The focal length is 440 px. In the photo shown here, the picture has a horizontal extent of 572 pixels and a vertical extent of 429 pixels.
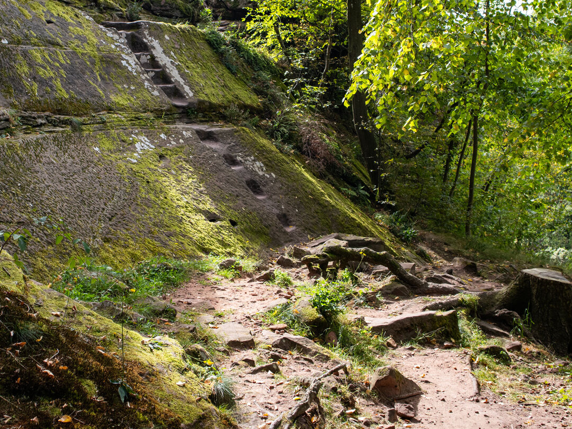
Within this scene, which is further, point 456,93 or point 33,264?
point 456,93

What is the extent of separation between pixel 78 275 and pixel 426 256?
7.52m

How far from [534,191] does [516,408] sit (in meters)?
17.7

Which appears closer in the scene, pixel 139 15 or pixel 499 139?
pixel 139 15

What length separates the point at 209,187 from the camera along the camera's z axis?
755 centimetres

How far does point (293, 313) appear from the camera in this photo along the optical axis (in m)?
4.71

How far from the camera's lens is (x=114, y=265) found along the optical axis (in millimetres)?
5174

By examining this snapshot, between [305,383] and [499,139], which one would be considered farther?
[499,139]

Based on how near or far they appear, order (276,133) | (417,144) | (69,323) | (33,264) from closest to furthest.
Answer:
(69,323) < (33,264) < (276,133) < (417,144)

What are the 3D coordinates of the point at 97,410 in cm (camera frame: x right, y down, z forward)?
(-86, 90, 202)

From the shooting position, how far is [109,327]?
2.80 meters

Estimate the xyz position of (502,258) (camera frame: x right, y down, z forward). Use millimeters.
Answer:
(5322, 1085, 10803)

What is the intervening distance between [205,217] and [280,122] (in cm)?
433

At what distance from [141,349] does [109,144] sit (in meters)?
4.61

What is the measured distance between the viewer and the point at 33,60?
6389 millimetres

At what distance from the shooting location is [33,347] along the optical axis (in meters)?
2.13

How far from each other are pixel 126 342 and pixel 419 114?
11302 mm

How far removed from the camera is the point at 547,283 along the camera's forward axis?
18.1 feet

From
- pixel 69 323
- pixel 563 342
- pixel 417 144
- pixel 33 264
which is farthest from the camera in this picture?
pixel 417 144

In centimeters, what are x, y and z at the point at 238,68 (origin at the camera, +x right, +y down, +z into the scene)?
(-121, -373, 1125)

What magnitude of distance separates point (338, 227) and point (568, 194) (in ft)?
61.2

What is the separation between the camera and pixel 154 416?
7.19 ft

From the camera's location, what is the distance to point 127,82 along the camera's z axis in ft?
25.6
